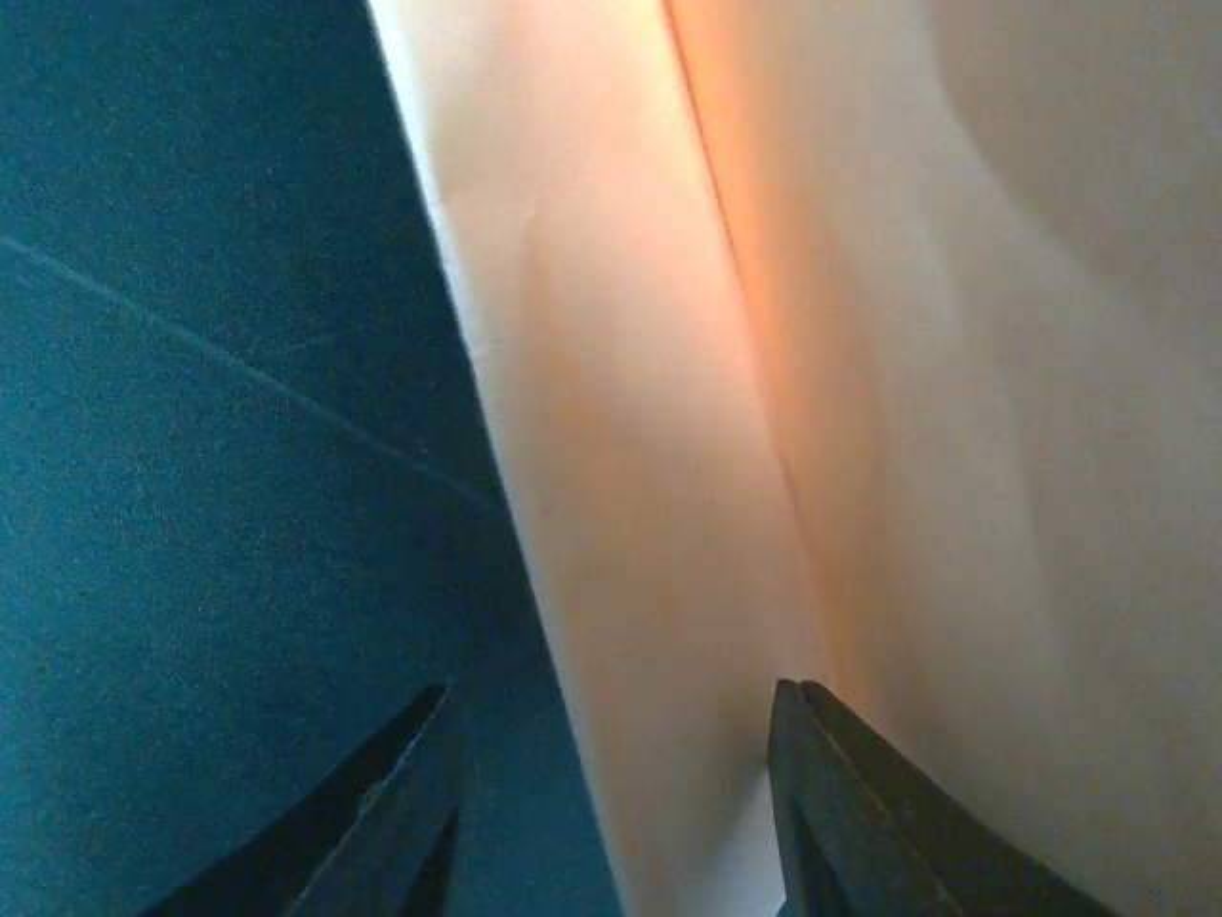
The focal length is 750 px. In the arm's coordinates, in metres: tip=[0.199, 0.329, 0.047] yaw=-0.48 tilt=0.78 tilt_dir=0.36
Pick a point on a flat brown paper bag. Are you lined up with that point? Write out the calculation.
Flat brown paper bag: pixel (650, 480)
Where the gripper would land if lowered straight down: (596, 710)
Error right in the image ≈ 0.008 m
Error up in the image ≈ 0.031 m
Image right, in the arm's axes = (cos(yaw), sin(yaw)) = (cos(-0.48), sin(-0.48)) = (0.887, -0.462)
Image up, in the arm's axes = (-sin(yaw), cos(yaw)) = (0.462, 0.887)
Move = error right · image right + error up · image up = 0.008 · (0.887, -0.462) + 0.031 · (0.462, 0.887) = (0.021, 0.024) m
Target = tip + move = (0.199, 0.329) + (0.021, 0.024) = (0.220, 0.353) m
Distance to move = √(0.021² + 0.024²) = 0.032 m
Lined up (within 0.02 m)? 0.032 ≥ 0.02, so no
